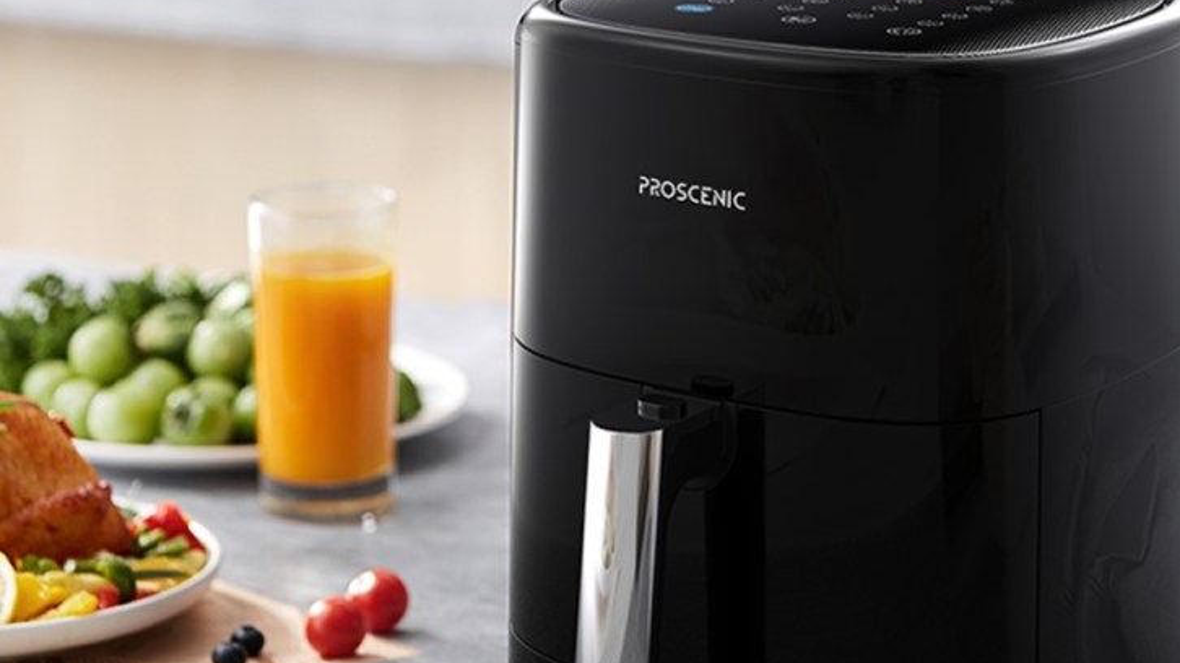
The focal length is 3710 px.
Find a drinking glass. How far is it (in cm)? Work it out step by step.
Pixel: (324, 346)
Endpoints: (321, 184), (327, 519)
Apparent size = √((327 − 321)² + (519 − 184)²) = 335 px
Physical size ≈ 15.5 cm
Distance from the camera = focal length × physical size / apparent size = 3710 × 15.5 / 335 = 171.7 cm
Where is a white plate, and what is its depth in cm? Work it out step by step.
Pixel: (246, 455)
Endpoints: (86, 459), (467, 384)
Apparent size = √((467 − 86)² + (459 − 384)²) = 388 px
Physical size ≈ 19.1 cm
Distance from the camera = focal length × physical size / apparent size = 3710 × 19.1 / 388 = 182.6 cm
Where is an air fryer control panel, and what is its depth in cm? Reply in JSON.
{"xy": [867, 2], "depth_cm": 143.1}
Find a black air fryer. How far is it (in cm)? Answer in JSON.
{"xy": [855, 359], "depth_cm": 137.8}
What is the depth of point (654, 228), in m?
1.415
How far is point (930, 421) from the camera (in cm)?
137.6
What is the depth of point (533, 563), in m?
1.491
